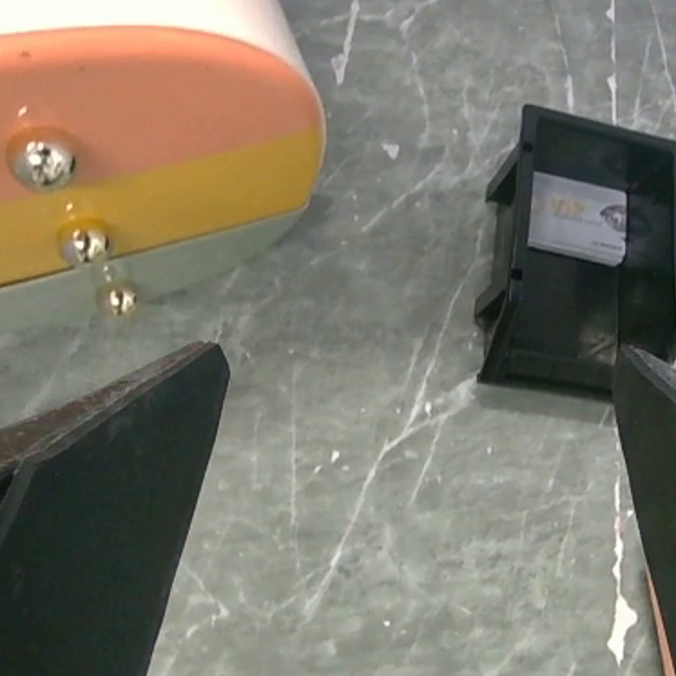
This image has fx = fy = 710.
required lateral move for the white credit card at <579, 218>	right
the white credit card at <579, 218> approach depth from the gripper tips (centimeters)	29.2
